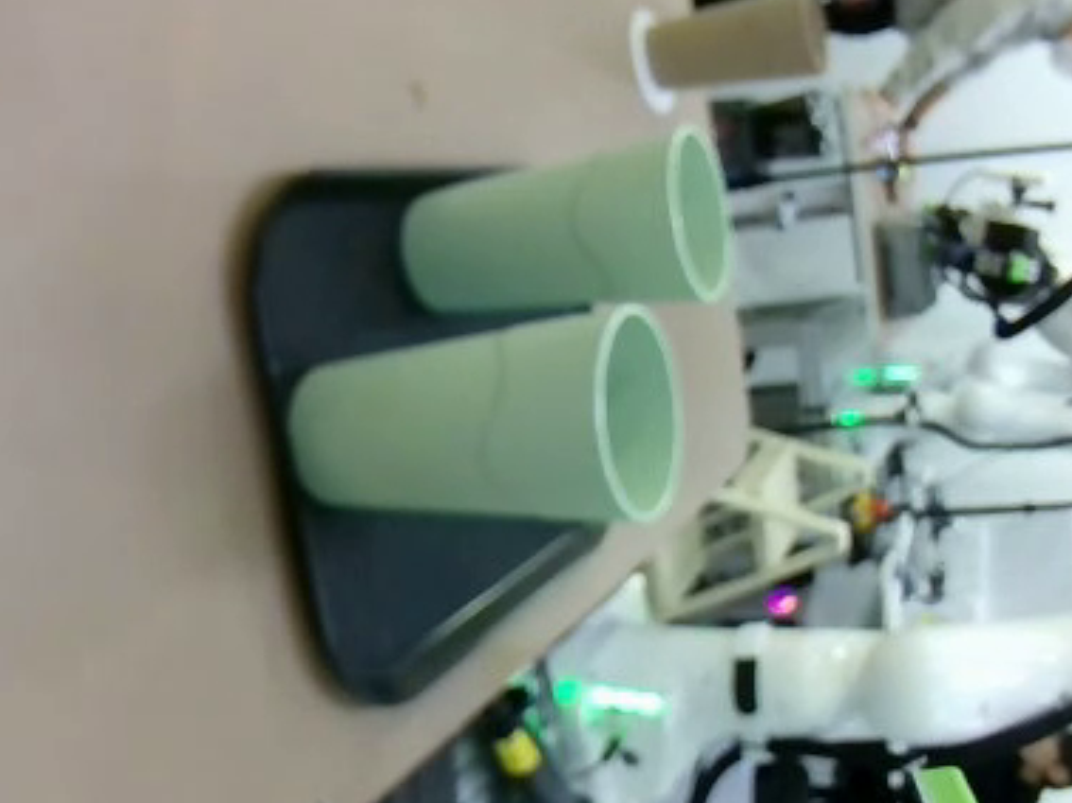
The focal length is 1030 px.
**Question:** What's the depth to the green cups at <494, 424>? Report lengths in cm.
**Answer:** Approx. 40.1 cm.

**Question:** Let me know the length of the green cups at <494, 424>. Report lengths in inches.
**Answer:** Approx. 7.0 in.

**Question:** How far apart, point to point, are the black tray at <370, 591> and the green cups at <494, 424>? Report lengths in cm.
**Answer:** Approx. 14.8 cm.

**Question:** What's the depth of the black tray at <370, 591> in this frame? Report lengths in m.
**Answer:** Approx. 0.505 m.

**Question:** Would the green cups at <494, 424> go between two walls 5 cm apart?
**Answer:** No.

